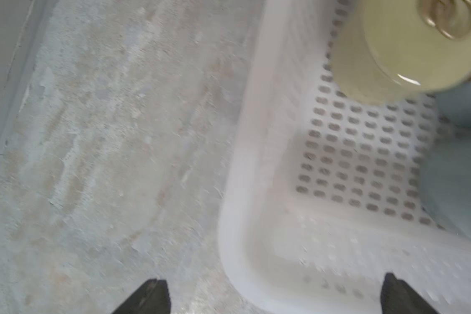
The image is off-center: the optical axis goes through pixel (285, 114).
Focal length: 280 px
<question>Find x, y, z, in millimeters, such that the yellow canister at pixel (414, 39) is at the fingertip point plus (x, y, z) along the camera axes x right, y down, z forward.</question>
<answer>(78, -97, 63)</answer>
